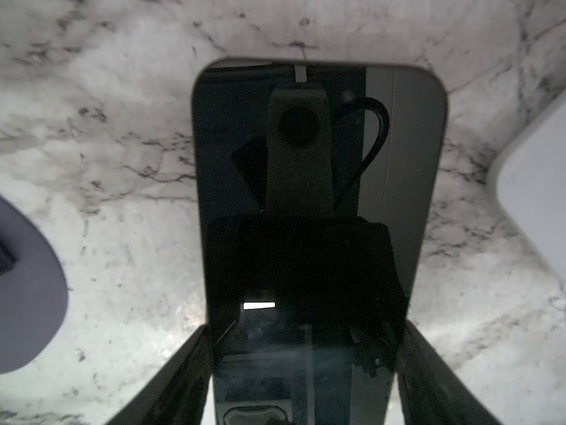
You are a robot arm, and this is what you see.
Estimate the camera's range to pixel x=238, y=134. Answer in metres. Format: JSON -> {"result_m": 0.072}
Estimate the camera's range to pixel x=206, y=350. Answer in metres. Format: JSON -> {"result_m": 0.092}
Estimate the camera's range to pixel x=355, y=185. Answer in metres. Format: JSON -> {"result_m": 0.075}
Estimate the camera's range to pixel x=35, y=161. Answer in metres. Format: JSON -> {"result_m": 0.082}
Estimate the camera's range to pixel x=405, y=258. Answer in metres. Format: JSON -> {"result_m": 0.083}
